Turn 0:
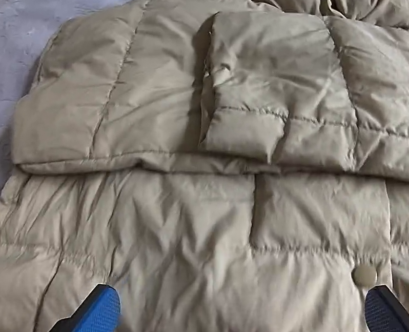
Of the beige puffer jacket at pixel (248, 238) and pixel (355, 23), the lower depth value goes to the beige puffer jacket at pixel (248, 238).
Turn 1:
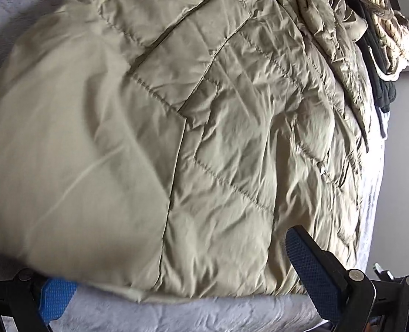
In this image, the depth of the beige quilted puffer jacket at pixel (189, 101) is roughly 13.0 centimeters.
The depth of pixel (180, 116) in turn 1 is 12.4 centimeters.
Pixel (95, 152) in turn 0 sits 19.4 centimeters from the camera.
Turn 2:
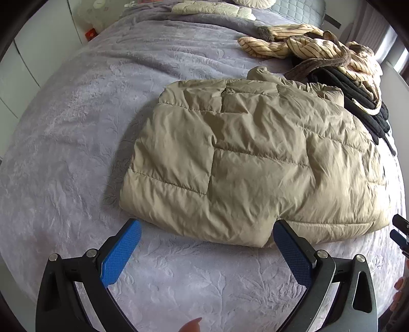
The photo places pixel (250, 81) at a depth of 24.4 centimeters.
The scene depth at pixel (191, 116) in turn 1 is 12.9 centimeters.
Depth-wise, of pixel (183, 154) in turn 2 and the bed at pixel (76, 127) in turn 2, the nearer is pixel (183, 154) in turn 2.
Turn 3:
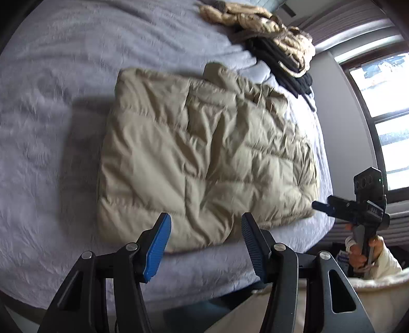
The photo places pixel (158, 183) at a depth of 18.1 centimeters.
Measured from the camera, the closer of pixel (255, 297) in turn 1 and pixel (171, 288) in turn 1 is pixel (171, 288) in turn 1.
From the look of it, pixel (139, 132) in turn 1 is 10.7 centimeters from the camera.
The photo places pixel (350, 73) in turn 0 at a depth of 19.0 centimeters.
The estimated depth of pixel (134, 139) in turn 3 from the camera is 17.1 centimeters.
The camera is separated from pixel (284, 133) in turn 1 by 19.4 centimeters.
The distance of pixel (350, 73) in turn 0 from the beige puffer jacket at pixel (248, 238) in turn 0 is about 13.6 centimeters.
